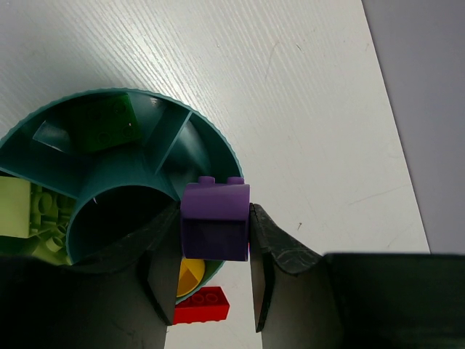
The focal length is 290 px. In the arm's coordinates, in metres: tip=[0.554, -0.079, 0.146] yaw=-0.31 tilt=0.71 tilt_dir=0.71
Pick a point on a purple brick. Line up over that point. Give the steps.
Purple brick: pixel (214, 243)
Where the gripper would land: (216, 209)
Offset right in the image ≈ -0.007 m
Offset up in the image ≈ -0.011 m
Image right, in the arm's axes = (cos(yaw), sin(yaw)) = (cos(-0.31), sin(-0.31)) = (0.952, -0.305)
Image up, in the arm's axes = (-sin(yaw), cos(yaw)) = (0.305, 0.952)
Move = offset right · image right + offset up · image up = -0.007 · (0.952, -0.305) + (-0.011) · (0.305, 0.952) = (-0.010, -0.008) m
Target = tip + move = (0.554, -0.079) + (-0.010, -0.008) = (0.544, -0.087) m
Distance to move = √((-0.010)² + (-0.008)²) = 0.013 m
Lined up before moving (within 0.02 m)? 0.013 < 0.02, so yes
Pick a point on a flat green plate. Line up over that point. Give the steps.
Flat green plate: pixel (101, 122)
Where the gripper would land: (216, 209)
Offset right in the image ≈ -0.050 m
Offset up in the image ≈ 0.039 m
Image right, in the arm's axes = (cos(yaw), sin(yaw)) = (cos(-0.31), sin(-0.31)) = (0.952, -0.305)
Image up, in the arm's axes = (-sin(yaw), cos(yaw)) = (0.305, 0.952)
Move = offset right · image right + offset up · image up = -0.050 · (0.952, -0.305) + 0.039 · (0.305, 0.952) = (-0.036, 0.052) m
Target = tip + move = (0.554, -0.079) + (-0.036, 0.052) = (0.518, -0.027) m
Distance to move = √((-0.036)² + 0.052²) = 0.063 m
Lined up before moving (within 0.02 m)? 0.063 ≥ 0.02, so no
